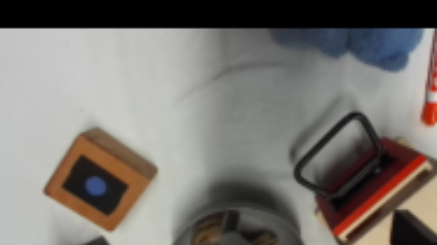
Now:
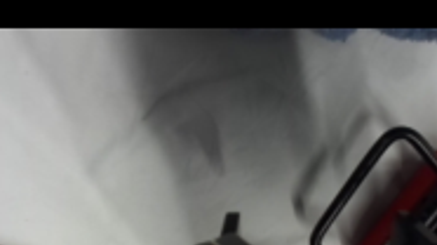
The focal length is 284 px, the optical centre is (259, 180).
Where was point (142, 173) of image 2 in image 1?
[205, 111]
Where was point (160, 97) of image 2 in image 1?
[227, 69]
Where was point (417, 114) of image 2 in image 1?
[375, 113]
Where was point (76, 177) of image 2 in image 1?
[167, 105]
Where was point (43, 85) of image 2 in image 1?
[166, 48]
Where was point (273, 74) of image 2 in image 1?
[294, 69]
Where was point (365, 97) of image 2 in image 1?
[345, 95]
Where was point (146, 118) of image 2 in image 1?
[216, 79]
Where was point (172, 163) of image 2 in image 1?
[224, 109]
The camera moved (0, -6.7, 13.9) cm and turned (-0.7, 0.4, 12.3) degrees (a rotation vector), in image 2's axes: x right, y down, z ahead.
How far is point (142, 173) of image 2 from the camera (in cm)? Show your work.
Match in image 1: (205, 111)
Lens distortion: small
Corrected for the turn = (205, 111) rotated by (0.7, -0.4, -12.3) degrees = (189, 121)
Disparity in y = 121 - 173 = -52 px
Pixels from centre = 121 - 180 = -59 px
Depth = (focal length * move down - pixels from centre * move ahead) / disparity = (284 * (-6.7) - (-59) * 13.9) / (-52) = (-1902.8 - (-820.1)) / (-52) = -1082.7 / (-52) = 20.8 cm
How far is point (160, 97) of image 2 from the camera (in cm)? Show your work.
Match in image 1: (227, 69)
Lens distortion: small
Corrected for the turn = (227, 69) rotated by (0.7, -0.4, -12.3) degrees = (201, 75)
Disparity in x = 201 - 160 = 41 px
Pixels from centre = 201 - 259 = -58 px
Depth = (focal length * move right - pixels from centre * move ahead) / disparity = (284 * 0 - (-58) * 13.9) / 41 = (0 - (-806.2)) / 41 = 806.2 / 41 = 19.7 cm
